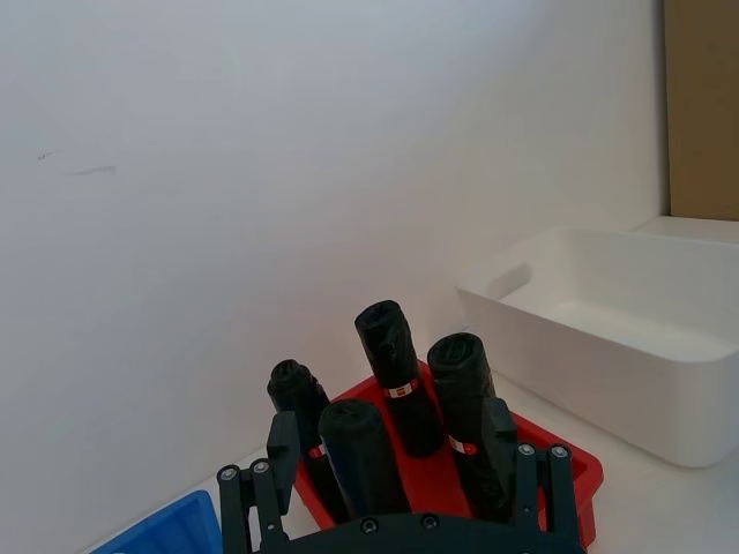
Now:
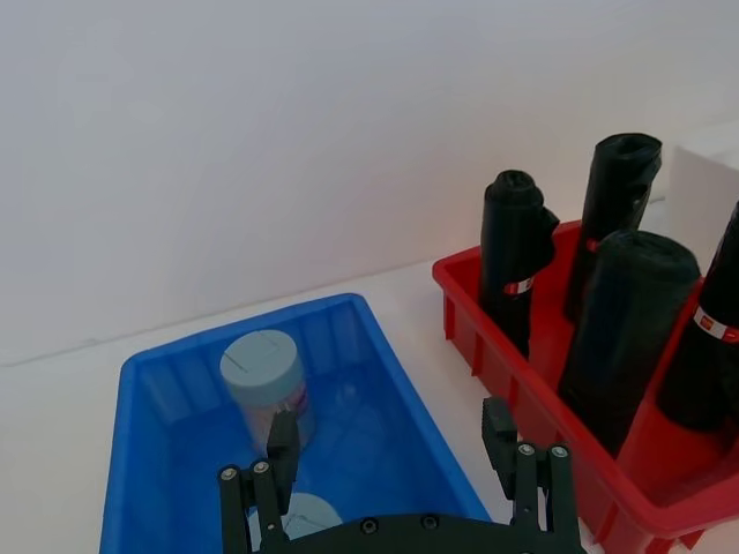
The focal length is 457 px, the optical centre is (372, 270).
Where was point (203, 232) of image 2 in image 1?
[66, 470]
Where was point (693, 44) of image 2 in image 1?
[449, 206]
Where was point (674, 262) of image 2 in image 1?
[362, 420]
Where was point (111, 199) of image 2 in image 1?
out of view
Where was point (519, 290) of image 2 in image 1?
[322, 452]
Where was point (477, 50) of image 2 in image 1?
[273, 260]
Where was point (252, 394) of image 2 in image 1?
out of view
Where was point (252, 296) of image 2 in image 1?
[130, 514]
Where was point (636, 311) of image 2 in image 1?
[350, 463]
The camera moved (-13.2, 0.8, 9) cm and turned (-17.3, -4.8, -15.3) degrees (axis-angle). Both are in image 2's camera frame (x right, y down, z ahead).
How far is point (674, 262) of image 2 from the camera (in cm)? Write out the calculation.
Match in image 1: (362, 420)
Lens distortion: small
With the camera's turn undone = (362, 420) rotated by (17.3, 4.8, 15.3) degrees = (380, 276)
Shift in x = 380 − 674 = -294 px
Pixels from centre = 380 − 372 = 8 px
Depth = (focal length × move right − pixels from centre × move ahead) / shift = (457 × (-13.2) − 8 × 9) / (-294) = (-6032.4 − 72) / (-294) = -6104.4 / (-294) = 20.8 cm
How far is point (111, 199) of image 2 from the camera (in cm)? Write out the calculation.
Match in image 1: out of view, so can't triangulate
Estimated depth ≈ 35.3 cm
